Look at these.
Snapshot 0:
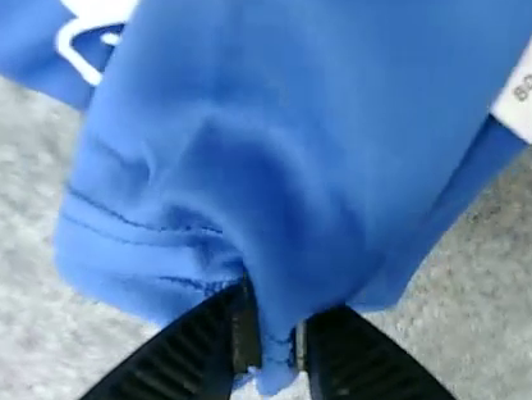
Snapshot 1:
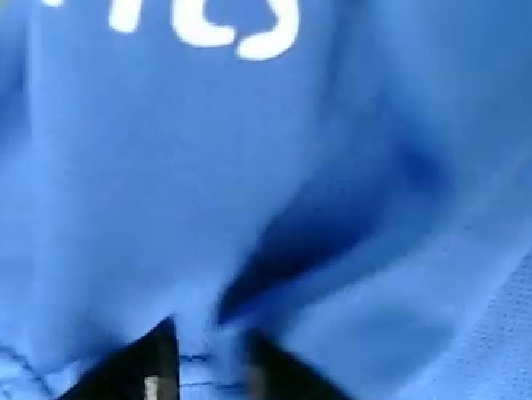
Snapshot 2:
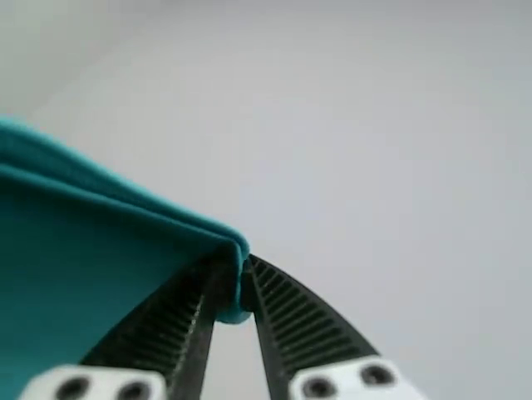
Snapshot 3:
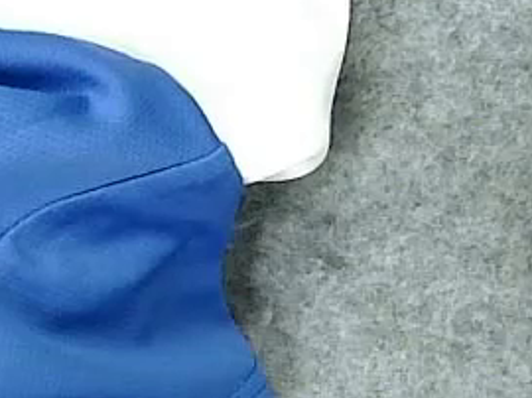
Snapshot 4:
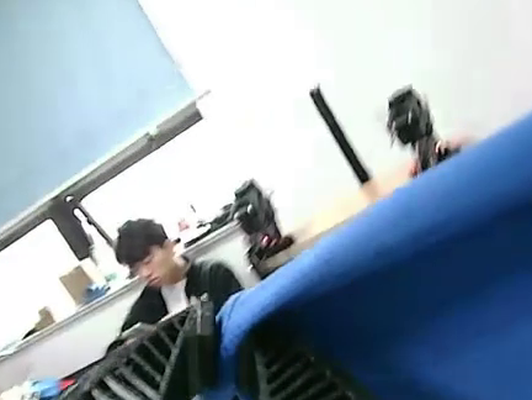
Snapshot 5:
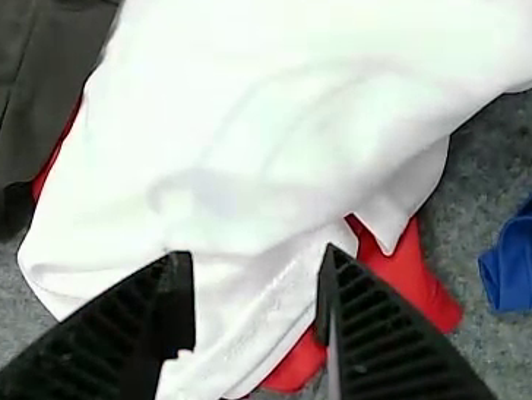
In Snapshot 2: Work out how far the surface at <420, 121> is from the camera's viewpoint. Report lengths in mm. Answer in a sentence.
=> The camera is 451 mm from the surface at <420, 121>.
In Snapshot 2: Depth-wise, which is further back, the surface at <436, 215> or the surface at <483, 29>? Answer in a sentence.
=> The surface at <483, 29> sits farther back.
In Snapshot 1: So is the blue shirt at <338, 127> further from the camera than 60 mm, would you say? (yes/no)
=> Yes.
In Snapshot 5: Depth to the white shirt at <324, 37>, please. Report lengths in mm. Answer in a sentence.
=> It's about 233 mm away.
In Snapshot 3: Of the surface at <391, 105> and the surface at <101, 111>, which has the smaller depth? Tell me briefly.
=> The surface at <101, 111>, I think.
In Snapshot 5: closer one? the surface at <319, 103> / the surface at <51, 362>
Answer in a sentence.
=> The surface at <51, 362> is closer.
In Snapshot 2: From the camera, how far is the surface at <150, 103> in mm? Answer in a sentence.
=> The surface at <150, 103> sits about 501 mm away.
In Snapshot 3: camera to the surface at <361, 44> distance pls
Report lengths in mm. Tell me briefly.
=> Around 267 mm.
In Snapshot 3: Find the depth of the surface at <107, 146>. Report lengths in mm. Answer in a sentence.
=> The depth is 187 mm.
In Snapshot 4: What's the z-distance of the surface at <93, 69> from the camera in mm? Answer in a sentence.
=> It's about 2133 mm away.
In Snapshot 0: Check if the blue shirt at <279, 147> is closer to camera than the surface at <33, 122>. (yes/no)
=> Yes.
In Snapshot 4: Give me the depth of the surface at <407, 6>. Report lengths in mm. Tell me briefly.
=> 1786 mm, roughly.
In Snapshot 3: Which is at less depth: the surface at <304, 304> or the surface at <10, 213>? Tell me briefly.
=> Should be the surface at <10, 213>.
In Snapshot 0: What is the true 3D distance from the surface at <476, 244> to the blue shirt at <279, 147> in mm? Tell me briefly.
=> Approximately 74 mm.
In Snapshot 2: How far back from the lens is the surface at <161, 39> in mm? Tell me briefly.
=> 551 mm from the camera.
